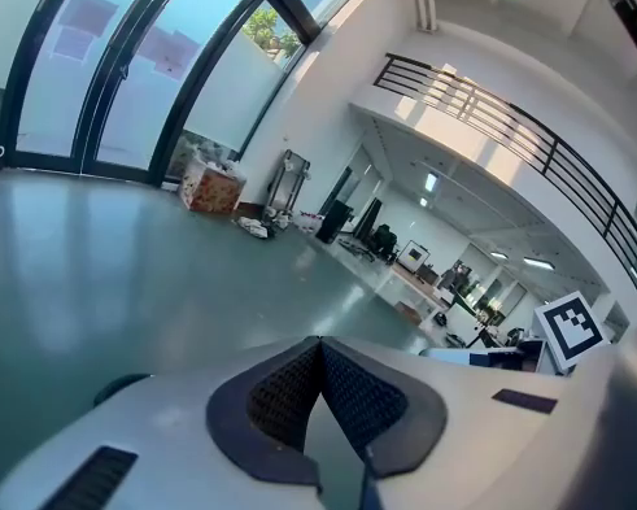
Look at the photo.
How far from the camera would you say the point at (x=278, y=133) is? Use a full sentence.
From the viewpoint of this photo, the point at (x=278, y=133) is 2.2 metres away.
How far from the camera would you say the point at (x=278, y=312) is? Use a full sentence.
From the viewpoint of this photo, the point at (x=278, y=312) is 1.4 metres away.
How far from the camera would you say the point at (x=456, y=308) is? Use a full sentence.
From the viewpoint of this photo, the point at (x=456, y=308) is 4.5 metres away.
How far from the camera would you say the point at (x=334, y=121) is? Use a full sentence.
From the viewpoint of this photo, the point at (x=334, y=121) is 2.8 metres away.
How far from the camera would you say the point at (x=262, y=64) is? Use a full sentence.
From the viewpoint of this photo, the point at (x=262, y=64) is 1.6 metres away.
